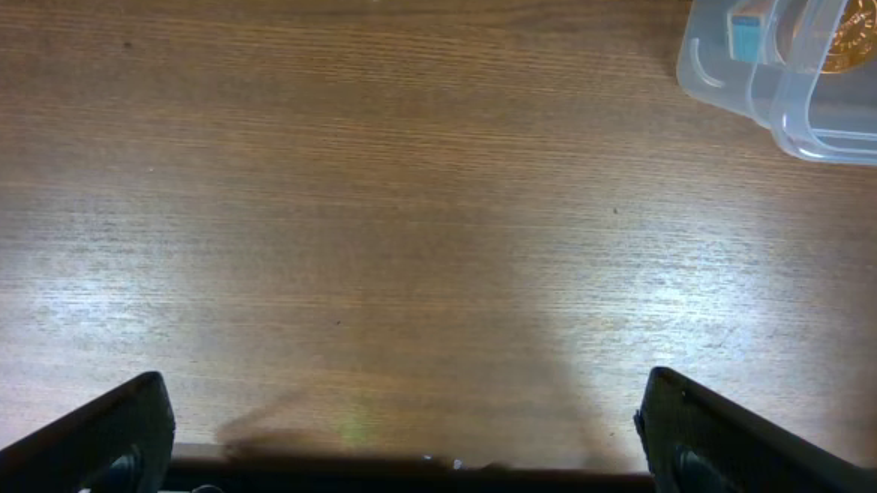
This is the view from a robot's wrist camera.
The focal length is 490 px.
Gripper needs to face the container at x=784, y=57. What's the shift across and up/down? In centimetres, please.
Answer: right 12.8, up 5.1
Depth estimate for the container at x=784, y=57, please. In centimetres, please.
Answer: 16.5
